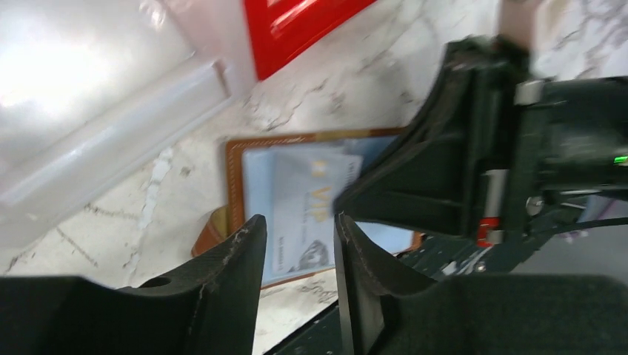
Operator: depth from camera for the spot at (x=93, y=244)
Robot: 16.5 centimeters
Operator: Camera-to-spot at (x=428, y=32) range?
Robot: 23.7 centimeters
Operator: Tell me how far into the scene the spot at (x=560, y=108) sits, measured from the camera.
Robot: 14.6 centimeters
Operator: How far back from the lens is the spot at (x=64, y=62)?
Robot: 14.1 centimeters
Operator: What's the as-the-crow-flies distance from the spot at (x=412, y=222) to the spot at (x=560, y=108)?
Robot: 9.4 centimeters
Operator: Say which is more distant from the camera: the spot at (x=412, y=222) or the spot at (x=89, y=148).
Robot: the spot at (x=412, y=222)
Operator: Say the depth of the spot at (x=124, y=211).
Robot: 16.8 centimeters
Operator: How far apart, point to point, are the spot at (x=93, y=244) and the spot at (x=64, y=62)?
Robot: 8.9 centimeters
